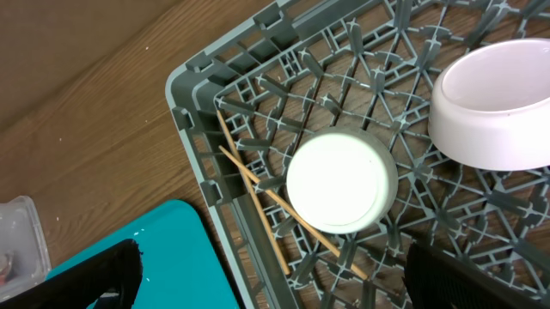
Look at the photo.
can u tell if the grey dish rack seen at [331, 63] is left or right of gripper right
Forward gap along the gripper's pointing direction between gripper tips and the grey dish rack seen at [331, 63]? about 30.3 cm
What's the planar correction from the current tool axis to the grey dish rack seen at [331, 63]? 7.3 cm right, 2.8 cm up
